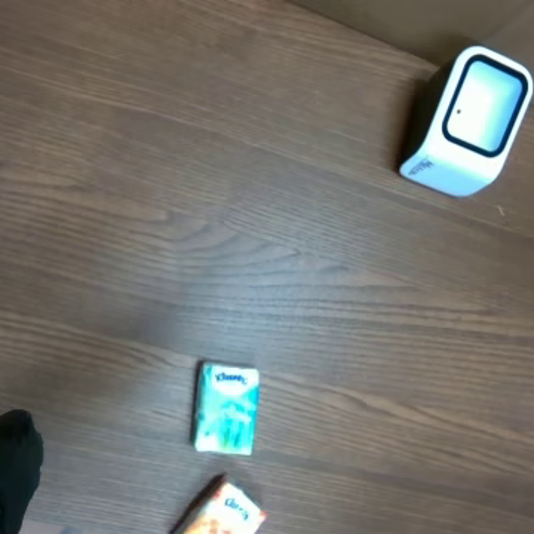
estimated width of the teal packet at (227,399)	5.2 centimeters.
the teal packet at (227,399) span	7.4 centimeters.
